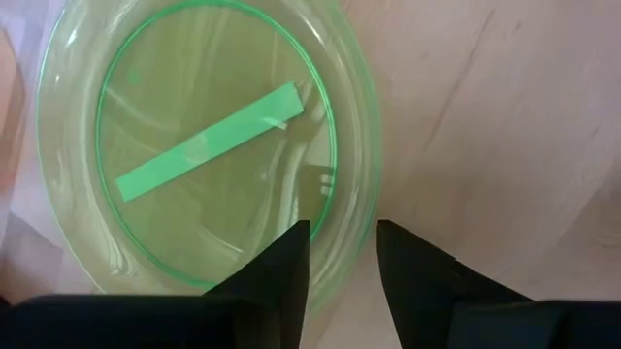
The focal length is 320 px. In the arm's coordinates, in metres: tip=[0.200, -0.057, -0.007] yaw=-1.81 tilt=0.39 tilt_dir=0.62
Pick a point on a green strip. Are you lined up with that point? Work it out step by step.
Green strip: pixel (210, 141)
Going straight down, the gripper lands at: (350, 223)
Error right in the picture ≈ -0.061 m
Error up in the picture ≈ 0.032 m
Picture right, in the arm's axes = (cos(yaw), sin(yaw)) = (cos(-1.81), sin(-1.81)) = (-0.237, -0.972)
Picture up, in the arm's axes = (-sin(yaw), cos(yaw)) = (0.972, -0.237)
Move = error right × picture right + error up × picture up = -0.061 × (-0.237, -0.972) + 0.032 × (0.972, -0.237) = (0.046, 0.052) m
New position = tip + move = (0.200, -0.057) + (0.046, 0.052) = (0.246, -0.005) m
Length of the move = √(0.046² + 0.052²) = 0.069 m
Lined up (within 0.02 m)? 0.069 ≥ 0.02, so no
